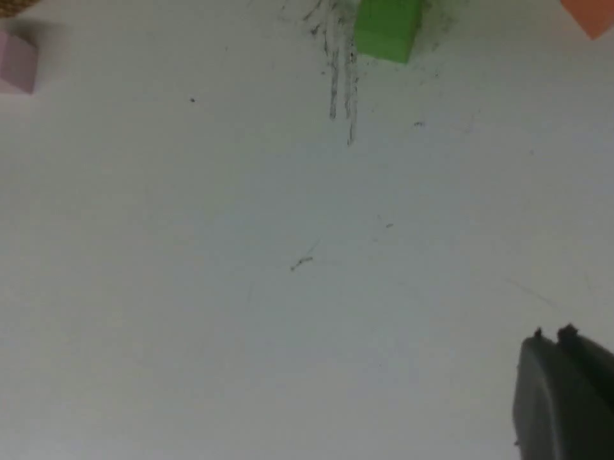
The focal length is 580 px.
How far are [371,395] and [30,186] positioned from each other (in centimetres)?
28.9

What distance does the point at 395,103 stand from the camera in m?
0.395

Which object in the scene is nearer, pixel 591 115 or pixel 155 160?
pixel 591 115

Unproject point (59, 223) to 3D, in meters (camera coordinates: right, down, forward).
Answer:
(-0.179, -0.005, 0.429)

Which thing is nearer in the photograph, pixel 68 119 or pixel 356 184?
pixel 356 184

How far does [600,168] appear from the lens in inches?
14.33

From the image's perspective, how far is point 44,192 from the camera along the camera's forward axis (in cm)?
43.5

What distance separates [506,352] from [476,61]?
7.60 inches

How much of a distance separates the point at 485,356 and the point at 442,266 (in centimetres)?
6.3

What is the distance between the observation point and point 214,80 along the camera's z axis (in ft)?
1.386

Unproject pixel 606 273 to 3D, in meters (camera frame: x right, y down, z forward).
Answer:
(0.186, 0.027, 0.355)

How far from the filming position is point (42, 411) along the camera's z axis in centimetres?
41.2

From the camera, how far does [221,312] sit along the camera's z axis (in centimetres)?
39.8

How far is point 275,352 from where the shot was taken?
38.7cm

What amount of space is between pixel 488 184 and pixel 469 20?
4.47 inches

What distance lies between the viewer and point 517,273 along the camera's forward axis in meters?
0.364

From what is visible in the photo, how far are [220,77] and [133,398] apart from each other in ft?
0.764

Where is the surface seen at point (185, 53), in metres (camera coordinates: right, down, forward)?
(-0.088, -0.129, 0.430)

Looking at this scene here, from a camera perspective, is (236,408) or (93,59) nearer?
(236,408)

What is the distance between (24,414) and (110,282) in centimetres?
10.9

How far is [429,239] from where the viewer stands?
14.87 inches
